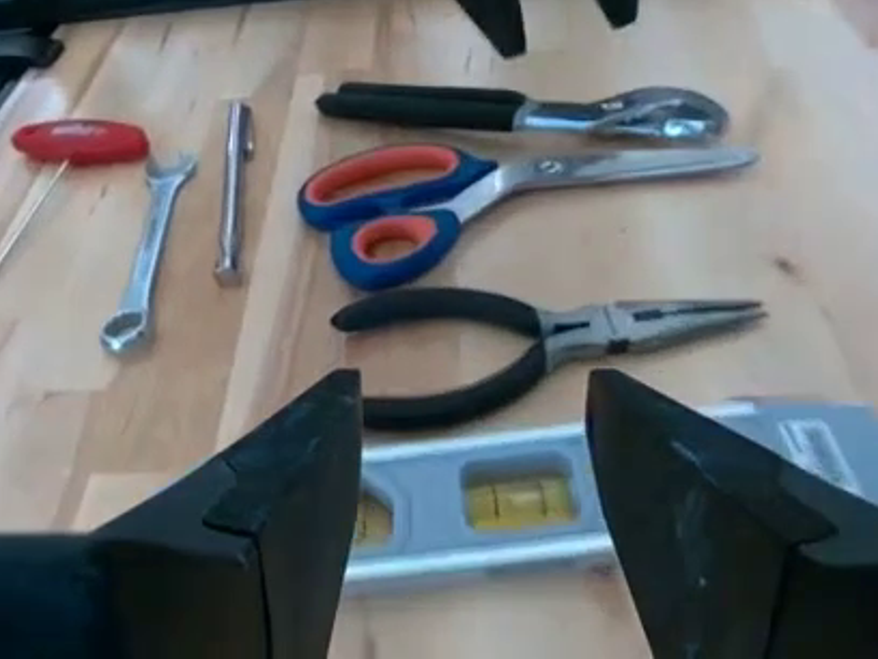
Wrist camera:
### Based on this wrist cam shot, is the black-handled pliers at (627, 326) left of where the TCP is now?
no

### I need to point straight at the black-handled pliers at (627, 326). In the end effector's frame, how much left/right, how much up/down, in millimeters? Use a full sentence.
The alignment correction needed for the black-handled pliers at (627, 326) in the gripper's frame is 65 millimeters to the right and 49 millimeters down.

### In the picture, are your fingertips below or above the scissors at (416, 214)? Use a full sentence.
In the picture, the fingertips are below the scissors at (416, 214).

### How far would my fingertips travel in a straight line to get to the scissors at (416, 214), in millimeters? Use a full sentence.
The Euclidean distance from the gripper fingertips to the scissors at (416, 214) is 192 millimeters.

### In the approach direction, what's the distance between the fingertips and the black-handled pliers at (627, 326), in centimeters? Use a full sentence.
Depth-wise, along the approach, the black-handled pliers at (627, 326) lies in front of the fingers by 13.0 centimeters.

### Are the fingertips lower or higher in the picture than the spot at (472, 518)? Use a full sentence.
In the picture, the fingertips appear higher than the spot at (472, 518).

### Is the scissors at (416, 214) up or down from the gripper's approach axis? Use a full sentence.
For pointing at the scissors at (416, 214), the required vertical shift in the tool frame is down.

